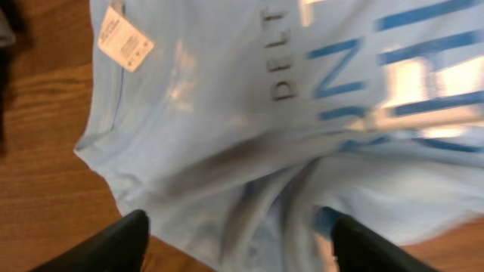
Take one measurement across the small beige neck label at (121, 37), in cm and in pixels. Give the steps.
Actual size ≈ 2.7 cm
Opposite edges: (107, 55), (133, 25)
Size in the image = sqrt((133 - 107)^2 + (55 - 25)^2) = 40 px
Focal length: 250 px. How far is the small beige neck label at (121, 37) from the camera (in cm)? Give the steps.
Distance = focal length * actual size / size in the image = 250 * 2.7 / 40 = 16.9 cm
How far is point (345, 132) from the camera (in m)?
0.16
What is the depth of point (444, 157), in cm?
15.5
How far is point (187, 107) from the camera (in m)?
0.17
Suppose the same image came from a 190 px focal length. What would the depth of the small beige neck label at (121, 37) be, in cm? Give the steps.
Distance = focal length * actual size / size in the image = 190 * 2.7 / 40 = 12.8 cm
